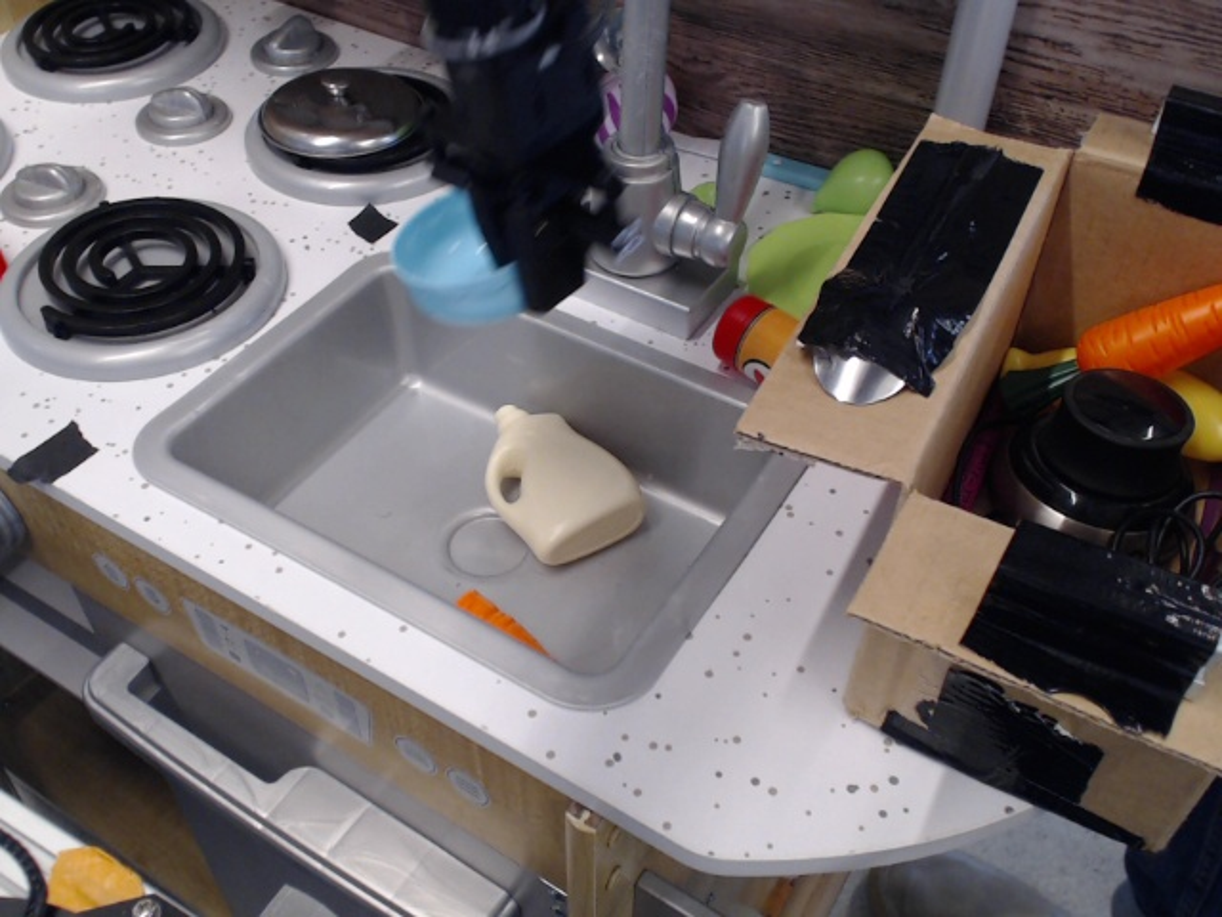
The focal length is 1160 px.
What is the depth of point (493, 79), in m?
0.37
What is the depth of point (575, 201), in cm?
40.8
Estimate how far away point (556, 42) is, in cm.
38.2
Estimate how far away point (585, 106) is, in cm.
40.5
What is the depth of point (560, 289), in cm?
44.3
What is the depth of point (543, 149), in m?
0.40
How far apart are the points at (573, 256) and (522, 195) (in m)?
0.04
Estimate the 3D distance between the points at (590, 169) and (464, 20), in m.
0.06
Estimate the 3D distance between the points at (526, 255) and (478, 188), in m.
0.03
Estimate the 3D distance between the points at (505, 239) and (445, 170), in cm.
3.6
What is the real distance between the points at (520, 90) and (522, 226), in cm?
4.8
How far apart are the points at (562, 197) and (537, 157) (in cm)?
1.7
